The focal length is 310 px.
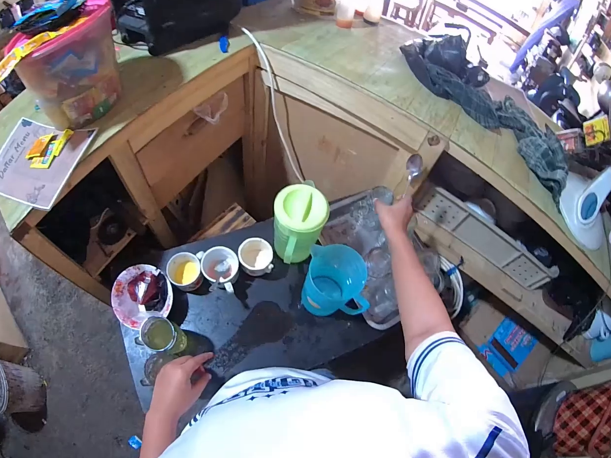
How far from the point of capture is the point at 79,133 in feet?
1.650

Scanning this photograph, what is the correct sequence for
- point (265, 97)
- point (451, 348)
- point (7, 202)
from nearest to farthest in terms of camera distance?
point (451, 348) < point (7, 202) < point (265, 97)

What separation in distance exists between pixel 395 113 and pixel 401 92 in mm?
85

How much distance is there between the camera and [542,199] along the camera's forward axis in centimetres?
60.2

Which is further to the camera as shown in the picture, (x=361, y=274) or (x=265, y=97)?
(x=265, y=97)

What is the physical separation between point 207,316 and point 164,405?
31.1 centimetres

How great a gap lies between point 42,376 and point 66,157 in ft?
4.891

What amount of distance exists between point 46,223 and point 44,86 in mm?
460

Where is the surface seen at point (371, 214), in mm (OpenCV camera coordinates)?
(174, -38, 788)

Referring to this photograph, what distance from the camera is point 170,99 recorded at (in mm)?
603

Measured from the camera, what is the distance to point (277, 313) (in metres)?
0.712

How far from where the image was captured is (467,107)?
27.48 inches

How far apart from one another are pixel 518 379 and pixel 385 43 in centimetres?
161.9

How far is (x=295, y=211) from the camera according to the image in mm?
612

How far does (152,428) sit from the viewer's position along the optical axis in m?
0.358

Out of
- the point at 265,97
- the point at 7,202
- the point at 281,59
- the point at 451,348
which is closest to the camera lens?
the point at 451,348

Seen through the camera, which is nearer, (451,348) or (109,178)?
(451,348)

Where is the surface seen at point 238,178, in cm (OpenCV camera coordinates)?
(-28.7, -21.9, 127.5)

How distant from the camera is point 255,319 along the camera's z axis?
69.4cm

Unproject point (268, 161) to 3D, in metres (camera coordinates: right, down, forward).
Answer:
(-0.143, -0.262, 1.150)

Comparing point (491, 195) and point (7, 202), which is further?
point (491, 195)

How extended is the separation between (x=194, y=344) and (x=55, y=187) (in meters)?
0.470

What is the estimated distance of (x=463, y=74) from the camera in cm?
73.8
